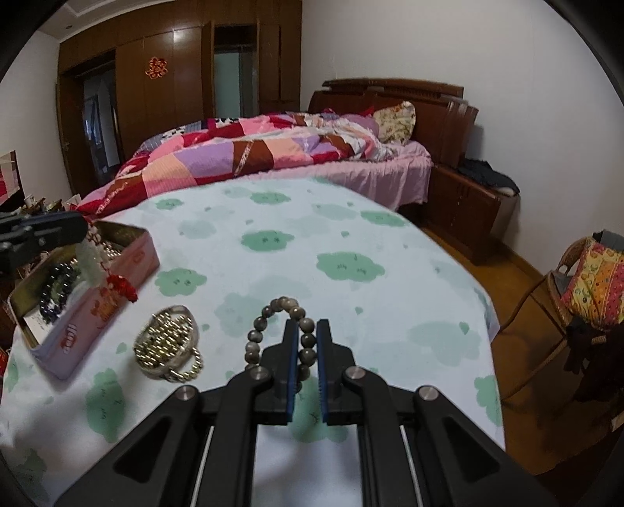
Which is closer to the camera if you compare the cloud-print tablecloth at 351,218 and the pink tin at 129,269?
pink tin
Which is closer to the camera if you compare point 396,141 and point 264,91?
point 396,141
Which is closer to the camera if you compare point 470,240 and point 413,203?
point 470,240
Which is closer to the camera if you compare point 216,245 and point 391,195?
point 216,245
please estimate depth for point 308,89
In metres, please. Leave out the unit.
2.75
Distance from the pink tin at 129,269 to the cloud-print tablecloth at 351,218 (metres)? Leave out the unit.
0.29
